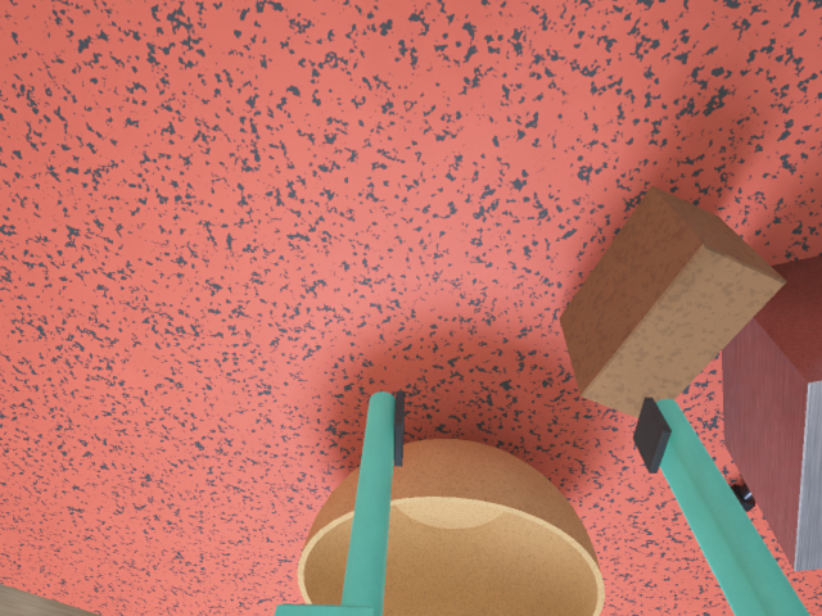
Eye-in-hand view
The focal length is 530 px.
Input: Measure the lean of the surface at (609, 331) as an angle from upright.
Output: about 0 degrees
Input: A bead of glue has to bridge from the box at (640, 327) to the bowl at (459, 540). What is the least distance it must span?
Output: about 5.6 cm
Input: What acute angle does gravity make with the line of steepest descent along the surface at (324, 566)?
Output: about 13 degrees
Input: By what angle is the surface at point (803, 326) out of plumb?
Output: about 0 degrees
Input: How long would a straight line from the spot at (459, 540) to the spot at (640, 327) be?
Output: about 21.0 cm
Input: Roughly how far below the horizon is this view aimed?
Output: about 57 degrees
